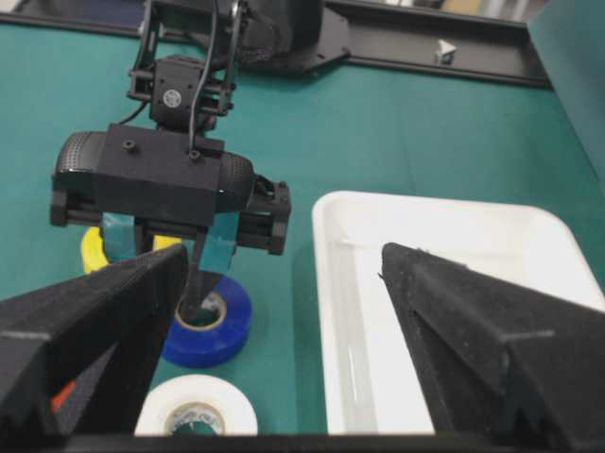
Query: In this picture, how far from the camera is pixel column 70, row 166 in millimeters? Digits only.
Result: 303
Query: Tell me: pixel column 397, row 229 or pixel column 520, row 343, which is nearer the camera?
Result: pixel column 520, row 343
Query: The blue tape at pixel column 211, row 331 closer than 1000 millimeters to the lens? Don't guess: give "None" if it isn't shown.
Result: Yep.
